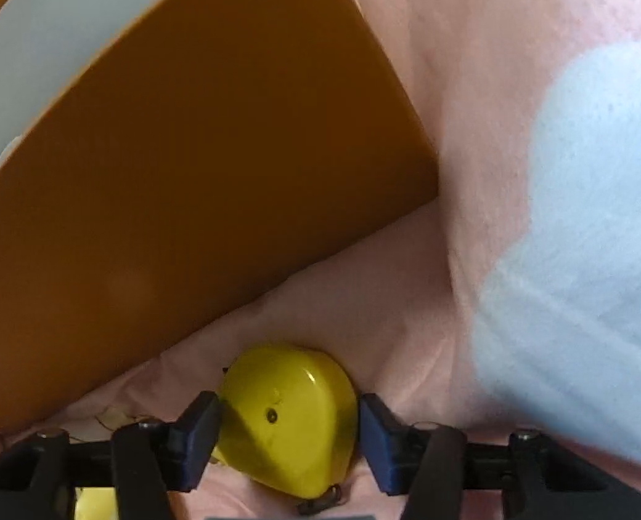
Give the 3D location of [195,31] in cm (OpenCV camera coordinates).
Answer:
(-2.3, -4.4, 7.8)

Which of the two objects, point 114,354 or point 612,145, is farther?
point 114,354

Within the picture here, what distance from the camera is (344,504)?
0.125m

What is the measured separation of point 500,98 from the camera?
0.274ft

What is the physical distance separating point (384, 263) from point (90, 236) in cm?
9.3

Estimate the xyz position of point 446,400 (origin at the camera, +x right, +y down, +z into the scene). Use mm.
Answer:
(37, 40, 125)

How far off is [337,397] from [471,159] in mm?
73

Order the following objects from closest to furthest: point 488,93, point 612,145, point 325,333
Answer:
point 612,145
point 488,93
point 325,333

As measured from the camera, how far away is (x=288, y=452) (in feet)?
0.406

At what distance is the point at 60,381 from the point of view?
0.618 ft

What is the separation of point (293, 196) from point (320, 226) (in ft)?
0.070

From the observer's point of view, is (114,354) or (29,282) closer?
(29,282)

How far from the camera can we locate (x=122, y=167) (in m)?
0.100

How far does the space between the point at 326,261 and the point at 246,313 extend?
3.7cm

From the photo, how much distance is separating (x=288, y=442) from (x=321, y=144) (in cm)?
8.3

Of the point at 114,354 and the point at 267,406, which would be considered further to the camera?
the point at 114,354

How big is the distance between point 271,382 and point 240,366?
13 millimetres

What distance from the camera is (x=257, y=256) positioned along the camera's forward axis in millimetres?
156

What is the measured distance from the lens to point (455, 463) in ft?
0.266

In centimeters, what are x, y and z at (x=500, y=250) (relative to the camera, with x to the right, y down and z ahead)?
(3.6, -0.2, 8.8)

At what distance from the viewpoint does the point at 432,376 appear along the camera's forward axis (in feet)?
0.431

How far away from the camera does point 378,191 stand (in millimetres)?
146

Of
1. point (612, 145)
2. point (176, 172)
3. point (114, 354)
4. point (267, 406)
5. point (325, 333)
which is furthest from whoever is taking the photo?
point (114, 354)
